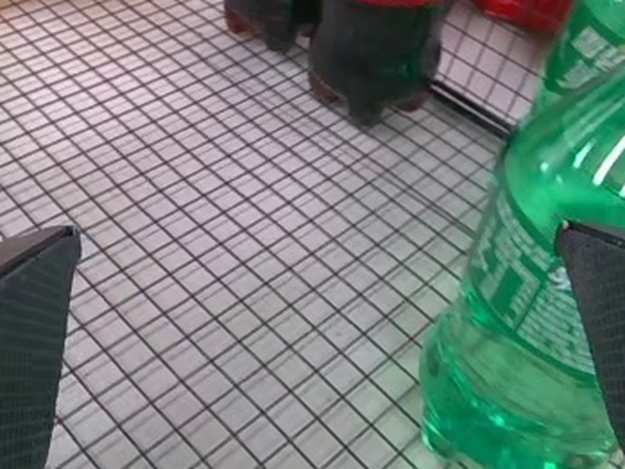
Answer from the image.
I'd like the distance from the camera to the green bottle located at column 527, row 299.

17.3 centimeters

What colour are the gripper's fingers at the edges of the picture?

The gripper's fingers are black.

Work out how far the green bottle located at column 527, row 299 is from the point at column 432, row 81.

20.0 centimeters

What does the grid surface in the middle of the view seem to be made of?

It seems to be made of thin metal wire.

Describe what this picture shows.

Seen between two gripper fingers, green bottles stand on the right of a dark wire grid, with dark bottles with red labels towards the back.

If I'm looking through this camera, how far away is the point at column 239, row 197?

29.9 centimeters

